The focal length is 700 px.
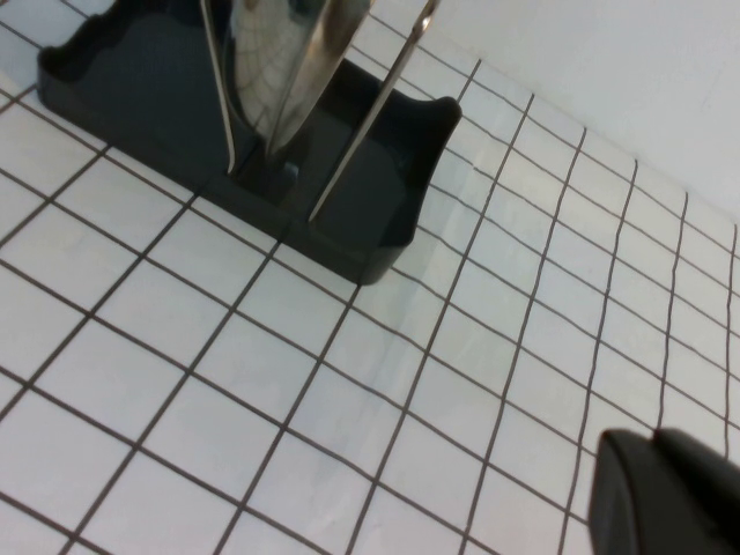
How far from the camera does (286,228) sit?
359 mm

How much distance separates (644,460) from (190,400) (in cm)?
23.7

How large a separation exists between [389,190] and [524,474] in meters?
0.181

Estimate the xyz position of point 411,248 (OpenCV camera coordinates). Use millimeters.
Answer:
(25, -26, 408)

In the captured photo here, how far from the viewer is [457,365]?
0.376m

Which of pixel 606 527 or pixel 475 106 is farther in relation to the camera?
pixel 475 106

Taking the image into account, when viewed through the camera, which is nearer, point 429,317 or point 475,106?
point 429,317

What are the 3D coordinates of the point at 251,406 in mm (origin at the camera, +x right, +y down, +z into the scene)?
(-52, 51, 316)

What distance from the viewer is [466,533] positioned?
32.7 cm

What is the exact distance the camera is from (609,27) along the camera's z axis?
49.6 cm

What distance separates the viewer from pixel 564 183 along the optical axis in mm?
501

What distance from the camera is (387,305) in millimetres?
378

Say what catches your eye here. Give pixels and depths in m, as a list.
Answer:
- dark rack tray (370, 221): 0.404 m

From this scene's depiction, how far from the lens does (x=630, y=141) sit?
21.68 inches

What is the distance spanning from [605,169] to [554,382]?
206mm

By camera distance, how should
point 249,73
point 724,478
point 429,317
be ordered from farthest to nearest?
point 429,317 → point 249,73 → point 724,478

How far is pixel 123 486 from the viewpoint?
27.7cm

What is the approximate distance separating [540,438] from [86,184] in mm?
264
